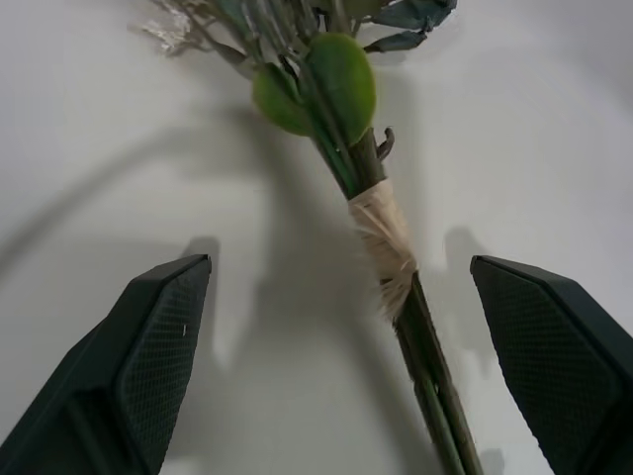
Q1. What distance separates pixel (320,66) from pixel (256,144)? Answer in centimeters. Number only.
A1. 3.6

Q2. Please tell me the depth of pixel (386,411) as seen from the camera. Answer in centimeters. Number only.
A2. 11.1

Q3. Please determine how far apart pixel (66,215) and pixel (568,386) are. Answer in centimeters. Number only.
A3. 12.8

